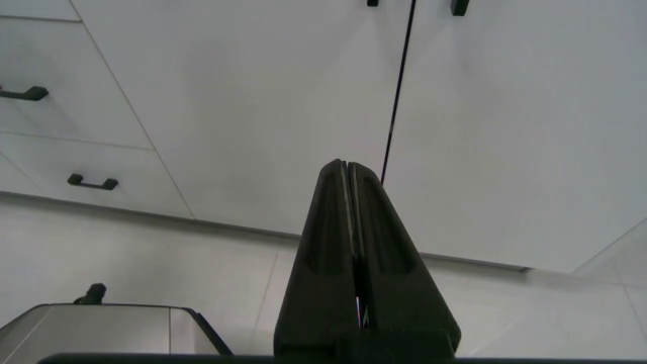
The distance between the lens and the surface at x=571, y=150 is 18 inches.
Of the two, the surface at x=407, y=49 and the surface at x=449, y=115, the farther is the surface at x=449, y=115.
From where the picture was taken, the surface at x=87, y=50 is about 17 inches away.
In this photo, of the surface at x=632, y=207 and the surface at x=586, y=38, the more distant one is the surface at x=632, y=207.
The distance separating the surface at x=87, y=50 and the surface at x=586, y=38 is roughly 24 inches.
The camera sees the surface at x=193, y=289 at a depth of 30 inches.
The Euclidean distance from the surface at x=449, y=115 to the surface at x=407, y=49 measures 5 inches.
